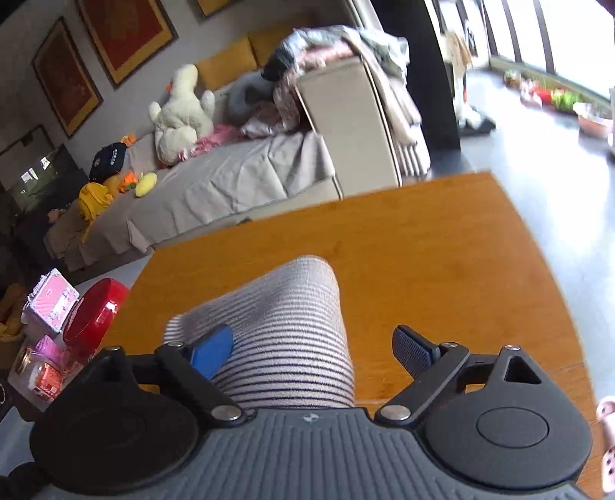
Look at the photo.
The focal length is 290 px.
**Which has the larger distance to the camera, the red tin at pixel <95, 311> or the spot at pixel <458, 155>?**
the spot at pixel <458, 155>

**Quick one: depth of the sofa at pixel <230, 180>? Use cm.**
about 106.5 cm

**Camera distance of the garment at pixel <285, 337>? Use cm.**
about 13.3 cm

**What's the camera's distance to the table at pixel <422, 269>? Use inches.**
about 9.9 in

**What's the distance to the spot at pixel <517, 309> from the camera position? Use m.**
about 0.183 m

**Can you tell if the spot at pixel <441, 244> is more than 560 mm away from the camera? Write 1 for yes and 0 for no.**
0

